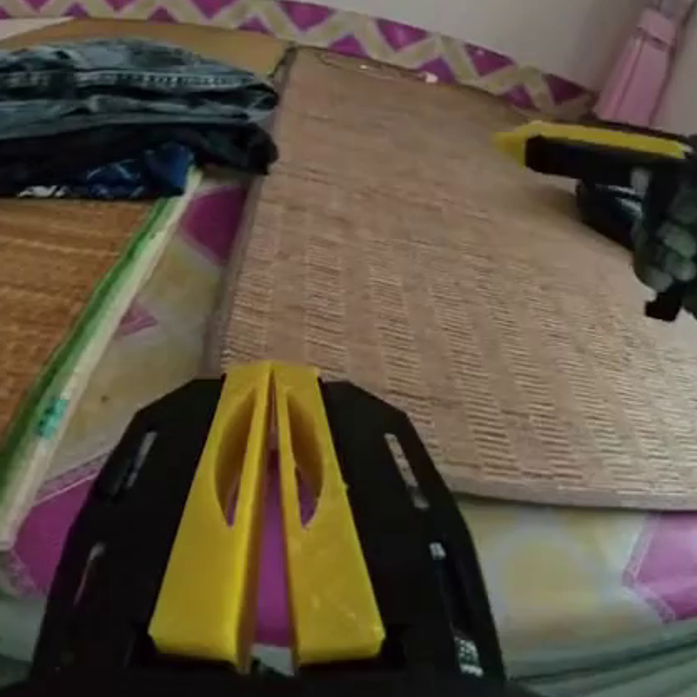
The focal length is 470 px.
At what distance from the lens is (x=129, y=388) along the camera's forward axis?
0.320 m

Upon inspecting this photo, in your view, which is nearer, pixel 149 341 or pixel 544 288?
pixel 149 341

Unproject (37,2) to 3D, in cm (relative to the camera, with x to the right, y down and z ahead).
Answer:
(-137.0, -162.8, 151.6)

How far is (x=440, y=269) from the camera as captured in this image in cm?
52.9

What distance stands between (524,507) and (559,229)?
570 mm

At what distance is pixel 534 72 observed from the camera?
191.7 centimetres

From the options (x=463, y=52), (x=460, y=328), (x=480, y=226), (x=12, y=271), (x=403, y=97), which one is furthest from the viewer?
(x=463, y=52)

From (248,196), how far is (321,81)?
84.2cm

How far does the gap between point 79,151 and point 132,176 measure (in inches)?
2.75

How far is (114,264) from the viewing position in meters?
0.377

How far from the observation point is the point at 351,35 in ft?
5.846

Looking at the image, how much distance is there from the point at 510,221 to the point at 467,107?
942 mm

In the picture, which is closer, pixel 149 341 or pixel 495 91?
pixel 149 341

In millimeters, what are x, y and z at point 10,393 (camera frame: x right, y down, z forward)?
(-220, 29, 257)

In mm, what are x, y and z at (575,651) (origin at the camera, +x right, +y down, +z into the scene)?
(167, 209, 274)

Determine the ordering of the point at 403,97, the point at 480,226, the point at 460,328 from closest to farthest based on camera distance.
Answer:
the point at 460,328, the point at 480,226, the point at 403,97

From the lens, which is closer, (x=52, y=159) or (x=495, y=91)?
(x=52, y=159)

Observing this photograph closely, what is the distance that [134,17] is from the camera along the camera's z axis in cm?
163.5

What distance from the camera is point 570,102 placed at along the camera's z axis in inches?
78.85

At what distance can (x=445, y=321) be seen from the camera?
0.458 metres

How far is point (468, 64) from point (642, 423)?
6.534ft

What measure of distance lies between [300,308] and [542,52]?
86.11 inches

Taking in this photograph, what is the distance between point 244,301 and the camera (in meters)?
0.391
